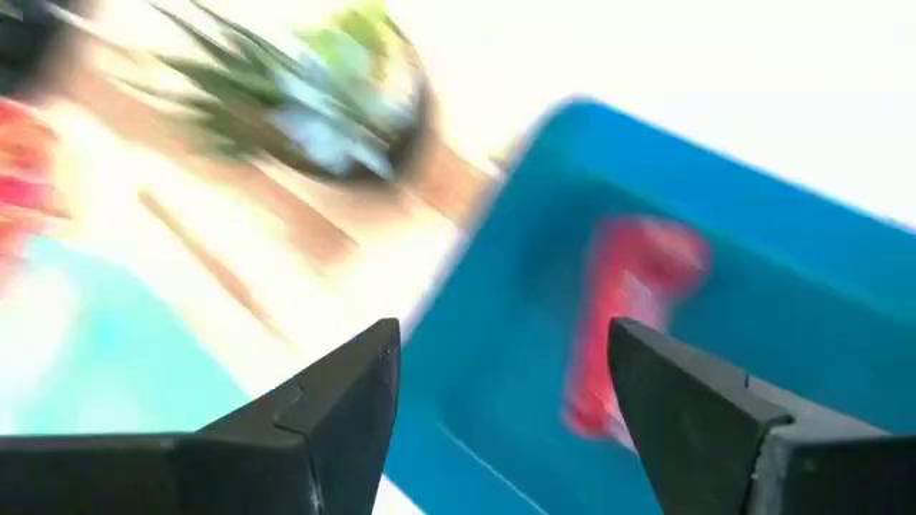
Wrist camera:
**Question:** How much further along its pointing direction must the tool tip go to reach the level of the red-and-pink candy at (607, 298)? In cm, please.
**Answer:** 11.1 cm.

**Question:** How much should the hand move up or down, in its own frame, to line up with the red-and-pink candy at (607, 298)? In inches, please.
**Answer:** 1.7 in down.

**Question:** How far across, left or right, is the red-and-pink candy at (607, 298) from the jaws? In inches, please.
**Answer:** 2.3 in to the right.

